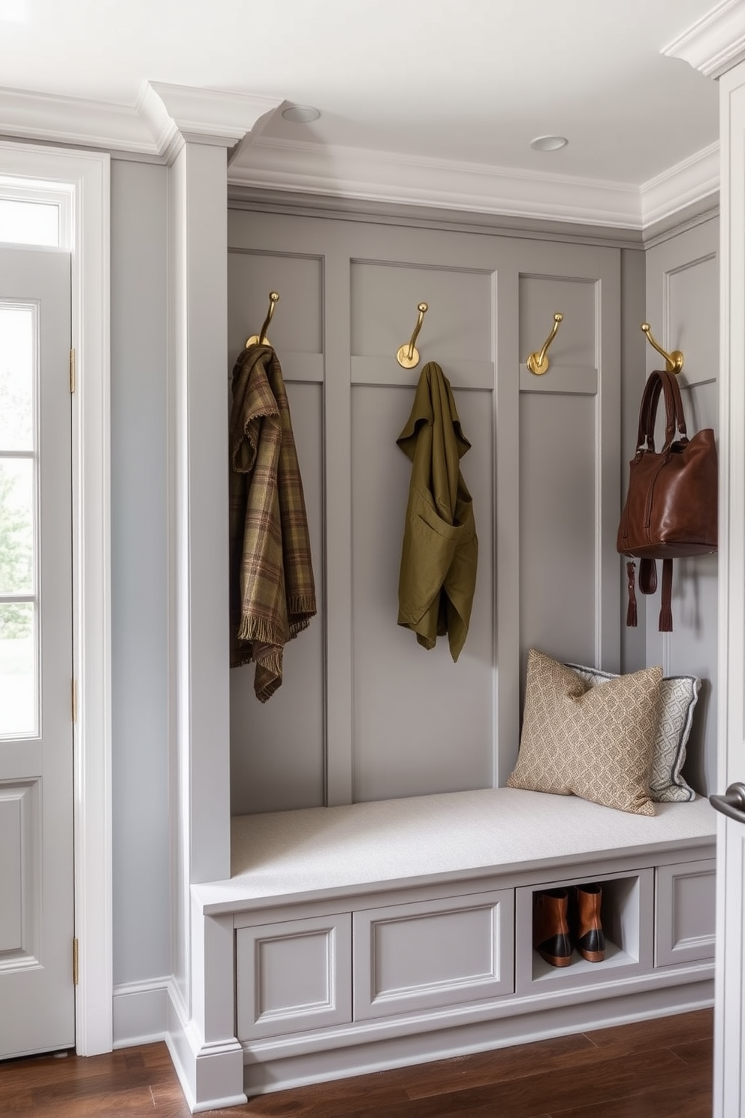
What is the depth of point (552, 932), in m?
2.521
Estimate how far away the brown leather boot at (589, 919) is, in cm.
253.3
